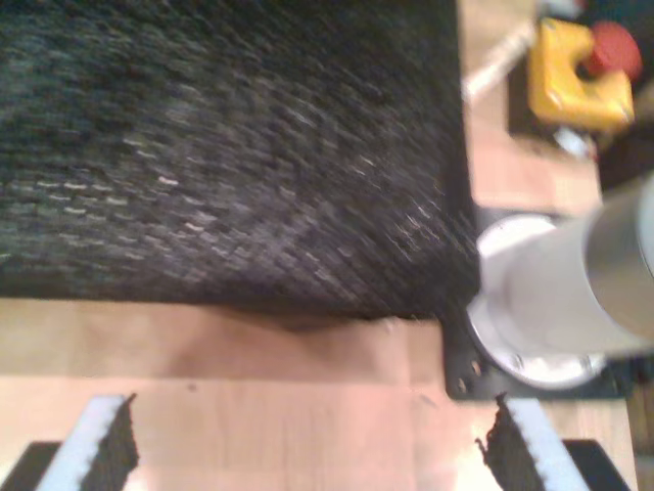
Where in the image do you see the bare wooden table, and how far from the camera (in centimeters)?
[257,410], 38.5 centimeters

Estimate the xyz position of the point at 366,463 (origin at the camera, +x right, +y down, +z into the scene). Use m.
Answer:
(0.024, 0.135, 0.395)

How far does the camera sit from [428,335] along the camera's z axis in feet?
1.410

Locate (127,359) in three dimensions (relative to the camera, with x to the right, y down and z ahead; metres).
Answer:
(-0.120, 0.065, 0.373)

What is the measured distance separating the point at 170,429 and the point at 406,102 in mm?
237

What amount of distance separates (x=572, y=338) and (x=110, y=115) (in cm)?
28.7

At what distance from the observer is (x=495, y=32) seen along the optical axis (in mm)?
515

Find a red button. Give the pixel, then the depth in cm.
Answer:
[617,50], 42.6 cm

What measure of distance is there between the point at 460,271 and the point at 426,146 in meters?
0.076

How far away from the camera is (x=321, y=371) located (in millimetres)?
403

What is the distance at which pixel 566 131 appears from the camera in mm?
478

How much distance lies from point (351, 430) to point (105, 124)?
23.3 centimetres

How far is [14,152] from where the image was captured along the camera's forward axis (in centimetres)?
30.9

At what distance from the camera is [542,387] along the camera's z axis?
437 millimetres

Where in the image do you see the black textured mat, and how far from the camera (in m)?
(226, 153), 0.325 m

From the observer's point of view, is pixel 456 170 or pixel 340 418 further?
pixel 340 418

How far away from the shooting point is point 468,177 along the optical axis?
1.193 ft

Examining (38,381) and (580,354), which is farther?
(580,354)

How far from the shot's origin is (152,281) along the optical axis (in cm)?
30.2

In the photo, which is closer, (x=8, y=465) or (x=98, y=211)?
(x=98, y=211)
